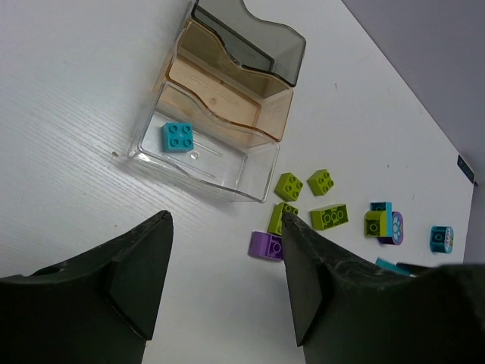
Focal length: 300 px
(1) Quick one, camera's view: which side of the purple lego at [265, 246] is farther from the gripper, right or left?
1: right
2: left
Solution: 1
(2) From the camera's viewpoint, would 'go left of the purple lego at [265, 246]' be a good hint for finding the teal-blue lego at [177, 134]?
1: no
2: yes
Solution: 2
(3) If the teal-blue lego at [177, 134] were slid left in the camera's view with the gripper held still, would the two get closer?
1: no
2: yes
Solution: 1
